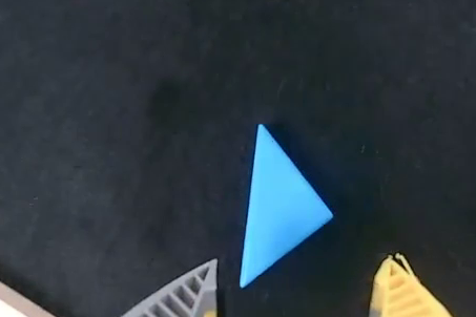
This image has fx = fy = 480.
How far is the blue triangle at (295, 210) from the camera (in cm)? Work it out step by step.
Actual size: about 2.3 cm
Edge pixels: (248, 205), (332, 215)
Apparent size = sqrt((332 - 248)^2 + (215 - 205)^2) = 85 px
Distance from the camera = focal length * actual size / apparent size = 480 * 2.3 / 85 = 13.0 cm
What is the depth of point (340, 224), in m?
0.14
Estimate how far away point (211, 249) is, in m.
0.14
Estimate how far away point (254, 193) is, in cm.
13.1
